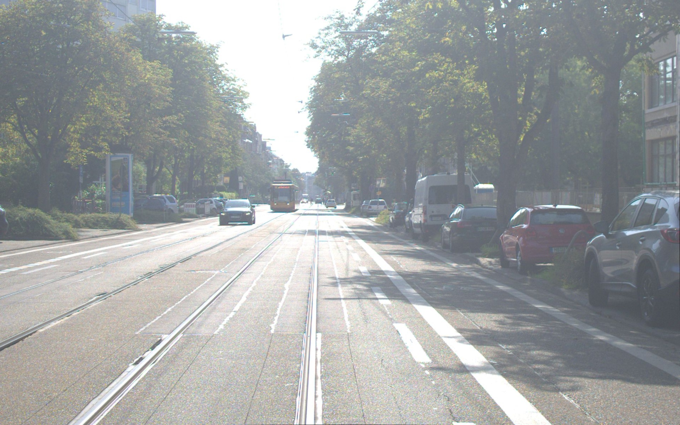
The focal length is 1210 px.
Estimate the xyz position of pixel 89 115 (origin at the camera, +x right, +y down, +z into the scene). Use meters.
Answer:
(-11.67, -4.32, 57.06)

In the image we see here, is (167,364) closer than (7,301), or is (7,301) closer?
(167,364)

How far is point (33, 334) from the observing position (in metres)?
12.8

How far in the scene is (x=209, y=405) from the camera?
8602 mm

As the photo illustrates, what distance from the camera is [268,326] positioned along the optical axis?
1381 centimetres

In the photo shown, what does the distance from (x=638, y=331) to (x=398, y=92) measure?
37.5 meters

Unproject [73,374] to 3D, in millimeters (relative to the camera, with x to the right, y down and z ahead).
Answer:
(-2189, 1363, 10037)

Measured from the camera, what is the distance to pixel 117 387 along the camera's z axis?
30.2 feet

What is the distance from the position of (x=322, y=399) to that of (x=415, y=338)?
4122 millimetres

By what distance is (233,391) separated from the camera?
363 inches

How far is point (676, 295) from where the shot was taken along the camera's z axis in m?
14.1

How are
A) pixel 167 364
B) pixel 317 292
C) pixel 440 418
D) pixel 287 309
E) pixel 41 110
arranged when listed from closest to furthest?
pixel 440 418 < pixel 167 364 < pixel 287 309 < pixel 317 292 < pixel 41 110

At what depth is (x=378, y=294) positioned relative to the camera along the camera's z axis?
719 inches

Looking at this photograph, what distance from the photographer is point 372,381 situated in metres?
9.86

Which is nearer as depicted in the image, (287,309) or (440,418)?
(440,418)

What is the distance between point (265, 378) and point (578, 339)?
458cm

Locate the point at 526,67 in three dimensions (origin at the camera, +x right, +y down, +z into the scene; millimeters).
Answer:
(4517, -3342, 29069)

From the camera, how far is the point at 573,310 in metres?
17.0

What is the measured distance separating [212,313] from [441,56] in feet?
95.4

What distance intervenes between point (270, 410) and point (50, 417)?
1.48 m

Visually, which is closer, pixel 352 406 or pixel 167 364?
pixel 352 406

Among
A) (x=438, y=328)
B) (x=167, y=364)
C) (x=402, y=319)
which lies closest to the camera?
(x=167, y=364)

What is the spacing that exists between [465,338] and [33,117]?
144ft
